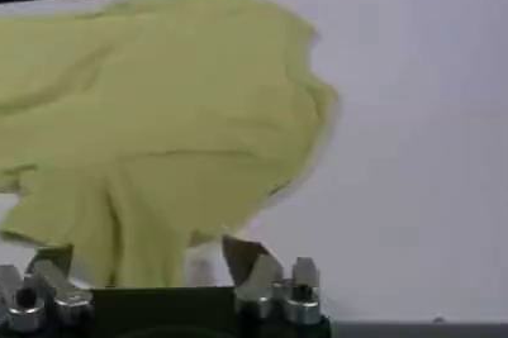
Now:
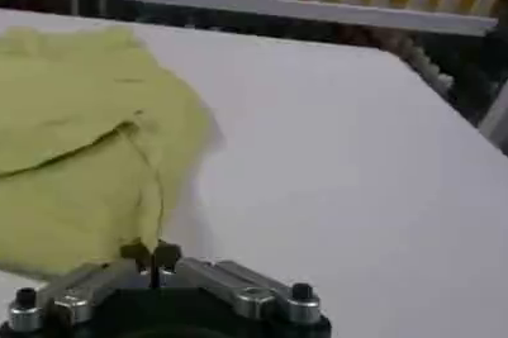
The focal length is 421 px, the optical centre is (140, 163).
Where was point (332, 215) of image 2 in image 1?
[437, 79]
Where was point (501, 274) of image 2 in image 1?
out of view
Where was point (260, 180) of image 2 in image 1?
[372, 68]
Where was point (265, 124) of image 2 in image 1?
[359, 33]
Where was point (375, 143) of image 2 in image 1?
[456, 29]
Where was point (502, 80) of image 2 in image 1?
out of view
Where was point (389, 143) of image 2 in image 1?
[468, 26]
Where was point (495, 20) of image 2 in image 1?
out of view
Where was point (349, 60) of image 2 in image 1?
out of view
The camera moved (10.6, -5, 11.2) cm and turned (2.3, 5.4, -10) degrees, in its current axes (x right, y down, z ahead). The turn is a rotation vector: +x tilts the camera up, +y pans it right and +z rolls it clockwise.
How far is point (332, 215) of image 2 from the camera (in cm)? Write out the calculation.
Match in image 1: (437, 79)
Lens distortion: small
With the camera's turn undone = (437, 79) rotated by (-2.3, -5.4, 10) degrees = (388, 147)
Disparity in y = 147 − 215 = -68 px
Pixels from centre = 147 − 163 = -16 px
Depth = (focal length × move down − pixels from centre × move ahead) / disparity = (421 × (-5) − (-16) × 11.2) / (-68) = (-2105 − (-179.2)) / (-68) = -1925.8 / (-68) = 28.3 cm
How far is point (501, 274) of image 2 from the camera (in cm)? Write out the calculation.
Match in image 1: out of view, so can't triangulate
Depth by eye ≈ 25.0 cm
